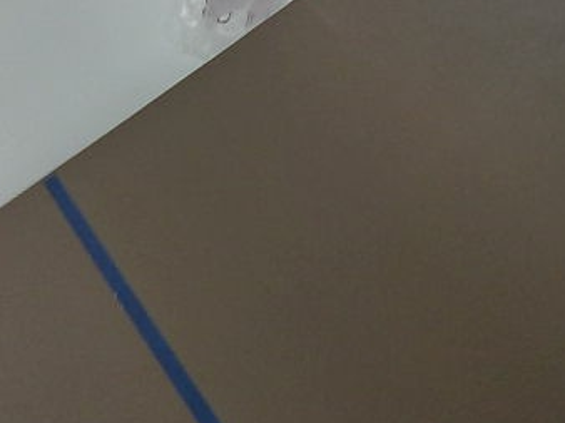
the spot at pixel x=139, y=291 observed depth = 0.455 m
the spot at pixel x=353, y=15 observed depth = 0.506 m
the spot at pixel x=2, y=176 observed depth = 0.587 m
the spot at pixel x=281, y=388 observed depth = 0.416 m
the spot at pixel x=211, y=413 observed depth = 0.418 m
the spot at pixel x=507, y=393 observed depth = 0.392 m
depth at the spot at pixel x=330, y=303 = 0.429 m
